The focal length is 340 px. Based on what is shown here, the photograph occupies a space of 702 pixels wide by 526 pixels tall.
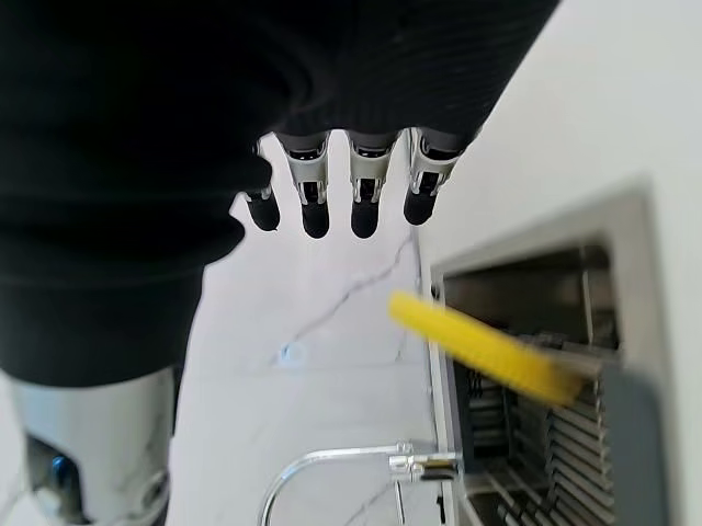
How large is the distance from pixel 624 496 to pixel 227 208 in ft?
0.784

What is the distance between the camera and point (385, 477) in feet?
2.142

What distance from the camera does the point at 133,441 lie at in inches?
2.54

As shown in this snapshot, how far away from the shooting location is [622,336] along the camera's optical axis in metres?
0.179

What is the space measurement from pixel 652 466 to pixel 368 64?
221 millimetres

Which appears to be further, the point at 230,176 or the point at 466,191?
the point at 466,191

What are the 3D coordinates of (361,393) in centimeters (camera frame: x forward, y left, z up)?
(65.7, -4.9, -21.6)

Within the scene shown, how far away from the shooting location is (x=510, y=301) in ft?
1.504

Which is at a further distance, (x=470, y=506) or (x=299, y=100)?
(x=470, y=506)

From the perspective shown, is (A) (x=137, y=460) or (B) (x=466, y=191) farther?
(B) (x=466, y=191)

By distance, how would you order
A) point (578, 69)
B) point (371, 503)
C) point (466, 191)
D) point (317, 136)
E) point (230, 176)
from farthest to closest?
point (371, 503) > point (466, 191) > point (578, 69) > point (317, 136) > point (230, 176)

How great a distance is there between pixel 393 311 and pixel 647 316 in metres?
0.208

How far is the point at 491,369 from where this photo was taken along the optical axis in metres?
0.271

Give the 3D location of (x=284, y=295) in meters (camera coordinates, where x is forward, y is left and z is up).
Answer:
(0.664, 0.099, -0.028)

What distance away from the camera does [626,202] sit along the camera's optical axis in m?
0.177

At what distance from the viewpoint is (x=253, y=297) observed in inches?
26.23

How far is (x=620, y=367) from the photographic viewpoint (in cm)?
18.2

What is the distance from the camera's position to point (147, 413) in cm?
6.5

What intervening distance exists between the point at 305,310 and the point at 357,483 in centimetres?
34.1

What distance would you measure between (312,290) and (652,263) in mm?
537

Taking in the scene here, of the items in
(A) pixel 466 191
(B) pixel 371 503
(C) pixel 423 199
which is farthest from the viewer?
(B) pixel 371 503

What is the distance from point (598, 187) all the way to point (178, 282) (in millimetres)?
230

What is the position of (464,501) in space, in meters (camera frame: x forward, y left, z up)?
(0.492, -0.182, -0.313)
